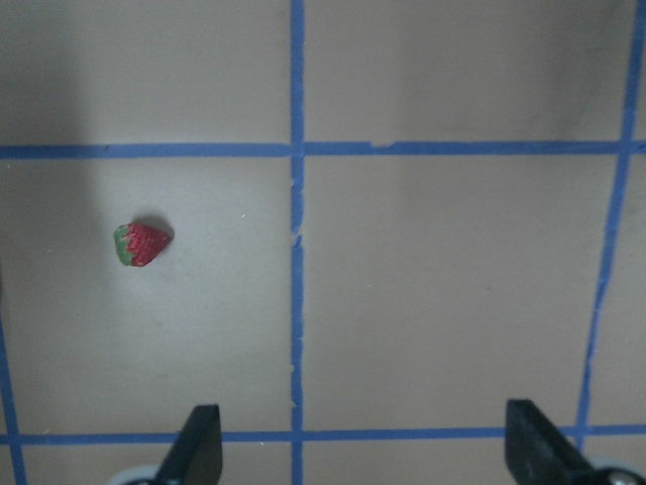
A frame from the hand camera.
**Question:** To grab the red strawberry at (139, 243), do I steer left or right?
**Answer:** From what I can see, left.

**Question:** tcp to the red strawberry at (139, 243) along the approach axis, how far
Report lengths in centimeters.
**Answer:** Roughly 18.8 centimeters.

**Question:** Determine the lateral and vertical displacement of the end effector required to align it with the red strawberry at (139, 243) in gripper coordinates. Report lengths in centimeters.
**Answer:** Move 15.0 centimeters to the left and 3.9 centimeters up.

